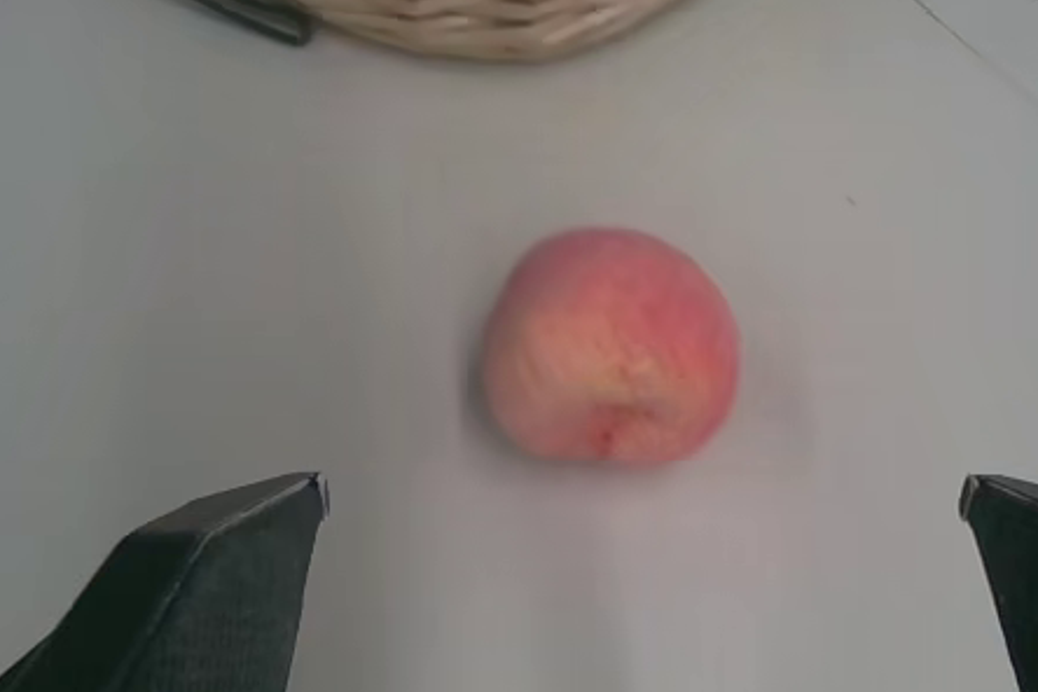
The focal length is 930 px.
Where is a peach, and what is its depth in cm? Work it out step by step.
Location: (609, 347)
Edge pixels: (485, 346), (737, 346)
Span in the image = 737 - 485 = 252 px
Real span: about 5.8 cm
Depth = focal length * real span / span in the image = 930 * 5.8 / 252 = 21.4 cm
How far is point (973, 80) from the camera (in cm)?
32.5
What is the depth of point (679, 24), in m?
0.32
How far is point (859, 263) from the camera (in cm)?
28.6
